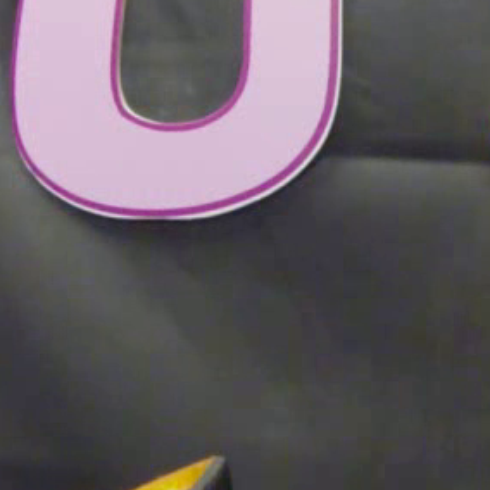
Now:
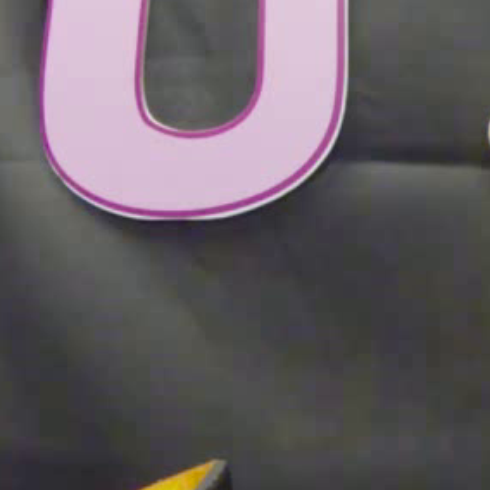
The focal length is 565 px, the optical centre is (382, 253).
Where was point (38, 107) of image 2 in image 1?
[10, 98]
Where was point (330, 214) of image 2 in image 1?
[321, 213]
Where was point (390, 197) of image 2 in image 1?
[387, 196]
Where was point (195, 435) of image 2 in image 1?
[182, 442]
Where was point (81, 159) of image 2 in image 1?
[55, 153]
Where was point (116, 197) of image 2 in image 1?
[92, 194]
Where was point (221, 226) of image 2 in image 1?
[204, 226]
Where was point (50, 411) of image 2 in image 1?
[30, 418]
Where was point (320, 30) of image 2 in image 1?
[312, 13]
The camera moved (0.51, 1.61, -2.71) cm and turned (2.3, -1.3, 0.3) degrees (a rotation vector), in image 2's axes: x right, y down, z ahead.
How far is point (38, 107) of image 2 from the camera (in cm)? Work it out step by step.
Same point in image 1: (10, 98)
Lens distortion: too large to triangulate
Depth by eye ≈ 38.9 cm
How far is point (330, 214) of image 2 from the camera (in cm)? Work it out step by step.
Same point in image 1: (321, 213)
Lens distortion: too large to triangulate
Depth by eye ≈ 39.8 cm
